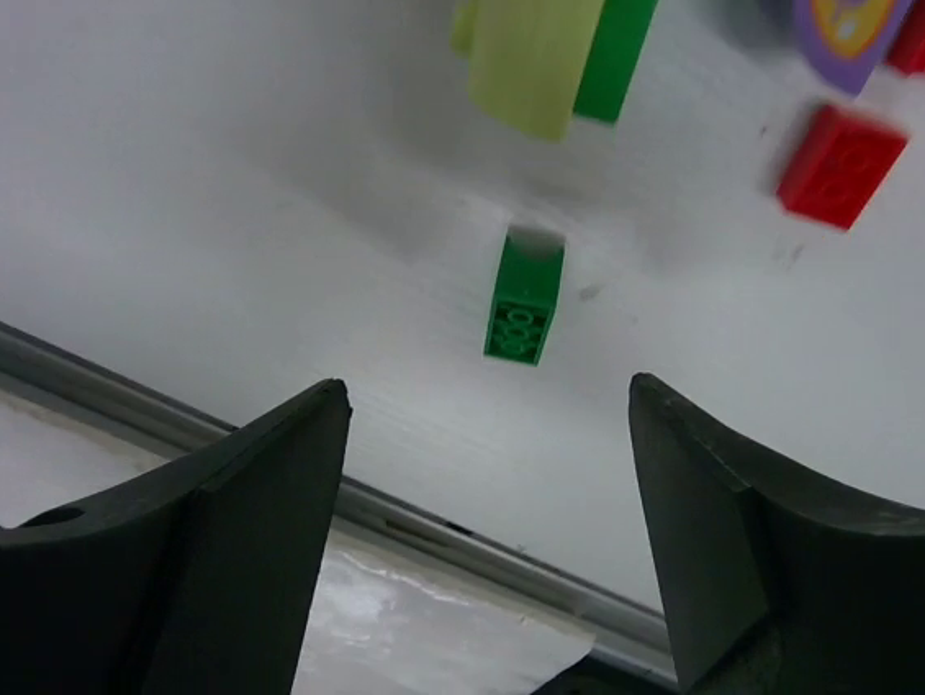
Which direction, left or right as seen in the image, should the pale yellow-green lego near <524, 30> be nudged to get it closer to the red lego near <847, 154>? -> Right
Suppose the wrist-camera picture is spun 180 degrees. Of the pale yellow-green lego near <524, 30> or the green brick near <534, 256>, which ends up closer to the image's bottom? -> The pale yellow-green lego
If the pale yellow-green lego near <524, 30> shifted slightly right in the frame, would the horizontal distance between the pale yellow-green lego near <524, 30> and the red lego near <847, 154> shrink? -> Yes
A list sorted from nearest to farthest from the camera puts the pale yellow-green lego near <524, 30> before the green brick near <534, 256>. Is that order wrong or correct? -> Correct
